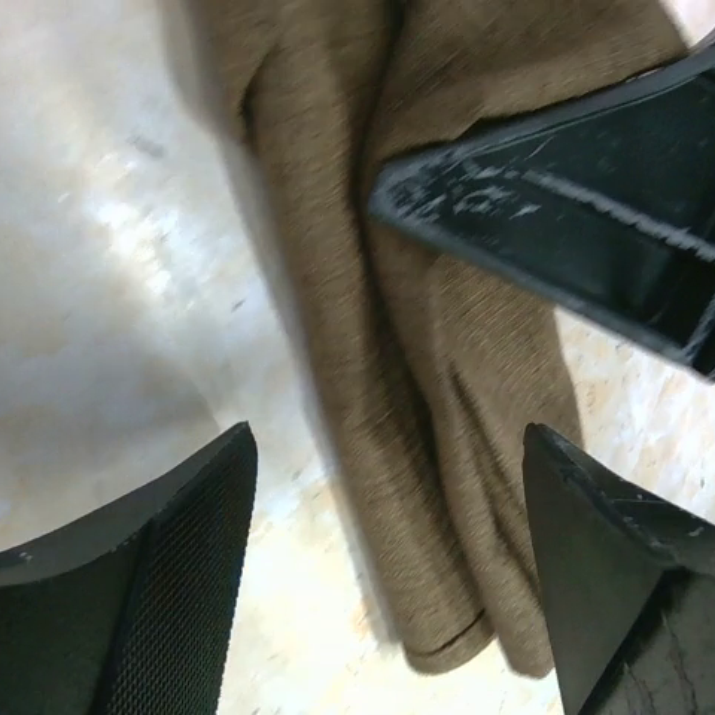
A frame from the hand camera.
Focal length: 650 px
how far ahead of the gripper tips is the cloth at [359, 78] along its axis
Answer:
7.3 cm.
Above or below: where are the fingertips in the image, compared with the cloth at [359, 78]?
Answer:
Below.
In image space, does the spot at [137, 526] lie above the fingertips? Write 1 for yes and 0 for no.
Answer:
0.
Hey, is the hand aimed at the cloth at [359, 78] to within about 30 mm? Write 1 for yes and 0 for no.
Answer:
0
